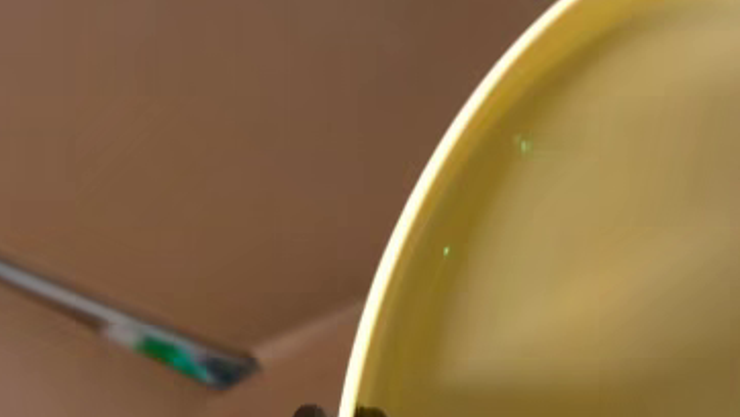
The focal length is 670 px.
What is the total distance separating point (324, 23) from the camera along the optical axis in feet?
1.570

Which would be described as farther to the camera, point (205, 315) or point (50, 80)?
point (205, 315)

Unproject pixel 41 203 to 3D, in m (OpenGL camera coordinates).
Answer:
(-0.338, 0.005, -0.667)

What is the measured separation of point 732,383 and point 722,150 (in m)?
0.047

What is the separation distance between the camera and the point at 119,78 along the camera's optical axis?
524mm

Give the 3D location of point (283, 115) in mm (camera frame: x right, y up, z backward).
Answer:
(-73, 78, -552)

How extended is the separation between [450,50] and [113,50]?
0.844 feet

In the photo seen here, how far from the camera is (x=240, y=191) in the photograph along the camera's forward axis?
635 millimetres

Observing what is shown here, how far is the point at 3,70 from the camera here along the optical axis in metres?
0.522

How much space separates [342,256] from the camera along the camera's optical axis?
71.5 centimetres

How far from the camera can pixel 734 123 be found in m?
0.135

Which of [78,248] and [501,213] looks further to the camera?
[78,248]

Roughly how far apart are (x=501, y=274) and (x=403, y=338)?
0.023 metres

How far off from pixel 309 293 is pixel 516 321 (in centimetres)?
67.5

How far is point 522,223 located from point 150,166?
542 mm

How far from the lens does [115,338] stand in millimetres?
901

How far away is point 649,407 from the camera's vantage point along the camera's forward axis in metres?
0.130

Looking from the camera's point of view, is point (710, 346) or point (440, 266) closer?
point (440, 266)

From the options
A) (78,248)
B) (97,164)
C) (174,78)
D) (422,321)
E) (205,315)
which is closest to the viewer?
(422,321)

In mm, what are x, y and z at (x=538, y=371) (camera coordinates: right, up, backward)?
(30, -29, -122)

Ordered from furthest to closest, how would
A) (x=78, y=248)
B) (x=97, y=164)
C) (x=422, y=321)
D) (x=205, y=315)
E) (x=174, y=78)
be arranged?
(x=205, y=315)
(x=78, y=248)
(x=97, y=164)
(x=174, y=78)
(x=422, y=321)

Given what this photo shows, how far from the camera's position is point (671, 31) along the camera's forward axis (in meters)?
0.127

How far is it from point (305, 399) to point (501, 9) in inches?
18.74
